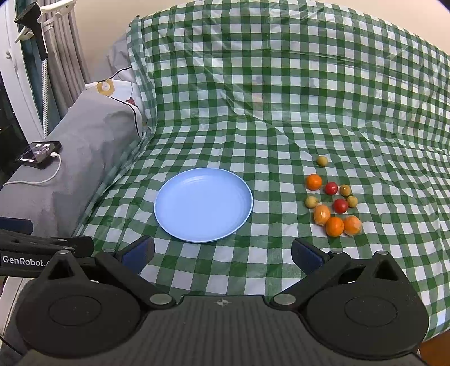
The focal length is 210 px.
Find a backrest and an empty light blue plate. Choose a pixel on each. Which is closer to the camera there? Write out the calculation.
Backrest: pixel (281, 70), depth ~ 55.3 cm
Empty light blue plate: pixel (203, 204), depth ~ 43.3 cm
Compare the depths: 43.3 < 55.3
Closer to the camera: empty light blue plate
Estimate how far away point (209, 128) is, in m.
0.637
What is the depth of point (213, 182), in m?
0.475
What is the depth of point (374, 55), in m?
0.444
